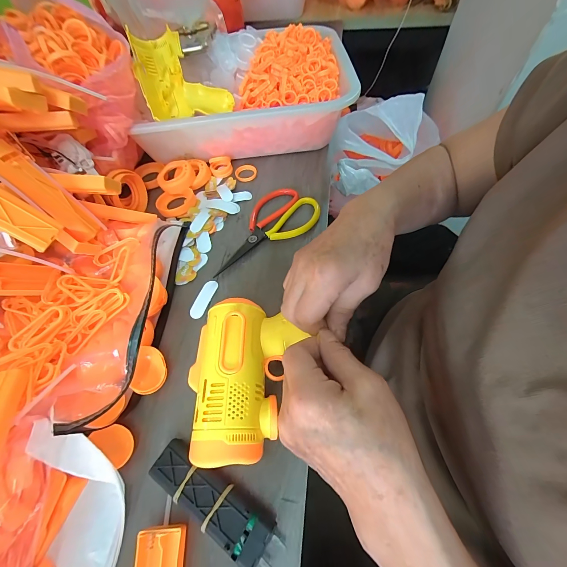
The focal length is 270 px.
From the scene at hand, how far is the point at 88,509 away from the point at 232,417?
0.511 ft

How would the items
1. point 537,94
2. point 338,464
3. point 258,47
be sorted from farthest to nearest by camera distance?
point 258,47
point 537,94
point 338,464

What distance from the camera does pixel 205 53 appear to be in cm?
42.4

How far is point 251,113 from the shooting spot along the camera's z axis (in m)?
0.363

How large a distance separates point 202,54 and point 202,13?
0.174m

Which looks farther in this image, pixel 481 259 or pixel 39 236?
pixel 39 236

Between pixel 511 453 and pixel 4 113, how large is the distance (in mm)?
500

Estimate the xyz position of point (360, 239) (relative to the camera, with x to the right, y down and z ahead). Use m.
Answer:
(0.056, -0.032, 0.194)

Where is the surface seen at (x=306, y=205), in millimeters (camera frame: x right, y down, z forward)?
(34, -113, 394)

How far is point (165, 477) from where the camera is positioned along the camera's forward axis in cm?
22.3

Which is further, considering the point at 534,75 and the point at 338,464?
the point at 534,75

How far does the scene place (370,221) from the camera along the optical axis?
203 millimetres

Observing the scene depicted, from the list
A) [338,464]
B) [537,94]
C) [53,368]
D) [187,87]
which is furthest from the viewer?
[187,87]

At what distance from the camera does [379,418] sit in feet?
0.478

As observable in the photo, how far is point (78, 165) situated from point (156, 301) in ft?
0.697

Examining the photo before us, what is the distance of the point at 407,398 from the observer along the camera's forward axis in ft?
0.867

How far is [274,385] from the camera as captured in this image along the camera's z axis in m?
0.252

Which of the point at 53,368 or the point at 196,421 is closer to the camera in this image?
the point at 196,421

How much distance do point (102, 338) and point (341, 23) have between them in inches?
37.26

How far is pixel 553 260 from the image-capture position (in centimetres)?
15.3

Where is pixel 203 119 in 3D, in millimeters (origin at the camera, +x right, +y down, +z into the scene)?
(-109, -225, 369)

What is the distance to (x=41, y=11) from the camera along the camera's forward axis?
1.224 ft

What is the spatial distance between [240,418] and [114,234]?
0.282m
